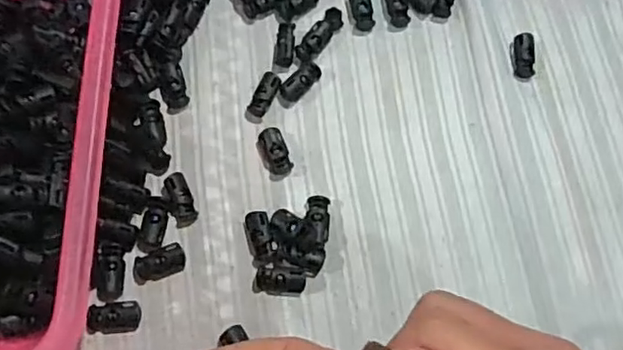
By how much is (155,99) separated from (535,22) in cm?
24.4

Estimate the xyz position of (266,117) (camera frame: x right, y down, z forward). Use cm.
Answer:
(-2.7, -3.5, 35.8)

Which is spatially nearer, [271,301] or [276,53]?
[271,301]

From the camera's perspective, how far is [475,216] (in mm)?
352

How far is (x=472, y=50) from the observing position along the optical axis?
380 millimetres

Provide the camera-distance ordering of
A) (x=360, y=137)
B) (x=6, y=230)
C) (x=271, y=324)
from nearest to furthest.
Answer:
1. (x=6, y=230)
2. (x=271, y=324)
3. (x=360, y=137)

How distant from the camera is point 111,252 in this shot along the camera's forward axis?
320 millimetres

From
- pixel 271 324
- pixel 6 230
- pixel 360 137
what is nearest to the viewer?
pixel 6 230

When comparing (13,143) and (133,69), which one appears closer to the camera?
(13,143)

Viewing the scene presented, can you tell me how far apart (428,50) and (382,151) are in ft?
0.25

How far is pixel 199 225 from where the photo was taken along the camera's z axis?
33.7 centimetres

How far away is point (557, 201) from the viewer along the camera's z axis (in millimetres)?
347

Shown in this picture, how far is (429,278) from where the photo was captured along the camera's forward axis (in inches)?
13.37

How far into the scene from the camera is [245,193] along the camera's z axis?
34.4 cm

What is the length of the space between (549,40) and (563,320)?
174 millimetres

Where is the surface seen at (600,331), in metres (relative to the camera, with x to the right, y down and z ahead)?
(0.154, 0.083, 0.327)

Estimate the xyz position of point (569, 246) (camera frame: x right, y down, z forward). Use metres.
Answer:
(0.143, 0.040, 0.340)

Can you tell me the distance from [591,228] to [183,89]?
0.25m

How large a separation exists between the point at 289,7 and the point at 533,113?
16.4 centimetres

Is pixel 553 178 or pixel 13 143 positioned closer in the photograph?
pixel 13 143

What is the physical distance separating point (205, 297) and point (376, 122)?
0.14 meters

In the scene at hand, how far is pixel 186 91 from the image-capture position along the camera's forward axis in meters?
0.36

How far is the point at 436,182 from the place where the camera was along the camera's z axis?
1.173 ft
